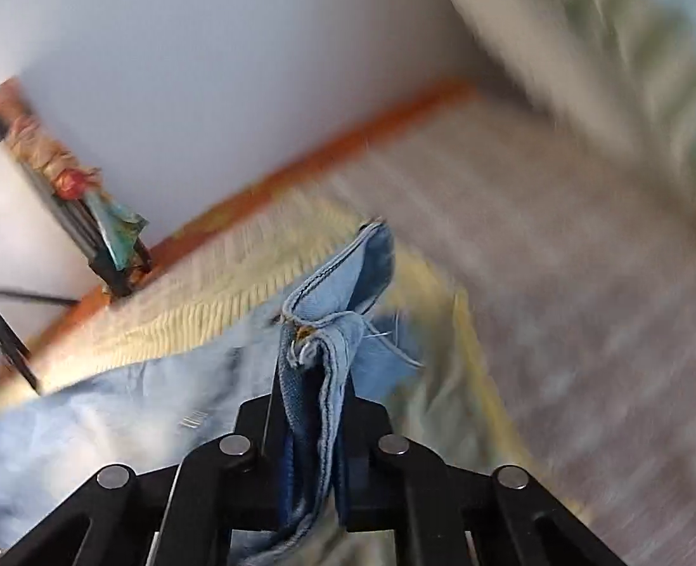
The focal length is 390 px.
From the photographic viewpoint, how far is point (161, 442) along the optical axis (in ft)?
0.880

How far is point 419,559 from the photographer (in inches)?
1.99

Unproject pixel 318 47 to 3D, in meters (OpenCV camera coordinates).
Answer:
(-0.031, -0.302, 0.432)

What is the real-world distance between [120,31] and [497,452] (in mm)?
545

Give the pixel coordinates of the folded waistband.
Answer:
[321,325]

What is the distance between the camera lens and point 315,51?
1.425 feet

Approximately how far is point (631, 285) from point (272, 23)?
0.465 m

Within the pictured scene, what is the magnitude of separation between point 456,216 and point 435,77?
0.295 metres

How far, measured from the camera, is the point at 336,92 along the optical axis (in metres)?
0.482

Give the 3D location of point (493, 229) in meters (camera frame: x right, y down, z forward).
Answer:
(0.126, -0.045, 0.316)

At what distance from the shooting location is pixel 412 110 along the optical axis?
1.654ft

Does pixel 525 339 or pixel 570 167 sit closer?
pixel 525 339

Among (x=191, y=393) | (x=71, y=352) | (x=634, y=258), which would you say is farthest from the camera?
(x=71, y=352)

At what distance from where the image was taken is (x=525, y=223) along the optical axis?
307 mm

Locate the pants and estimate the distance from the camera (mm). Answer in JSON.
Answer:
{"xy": [102, 427], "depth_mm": 308}

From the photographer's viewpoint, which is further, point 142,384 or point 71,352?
point 71,352

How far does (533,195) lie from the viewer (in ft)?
1.057

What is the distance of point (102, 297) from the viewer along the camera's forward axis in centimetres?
50.3

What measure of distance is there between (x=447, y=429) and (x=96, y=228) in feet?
1.505
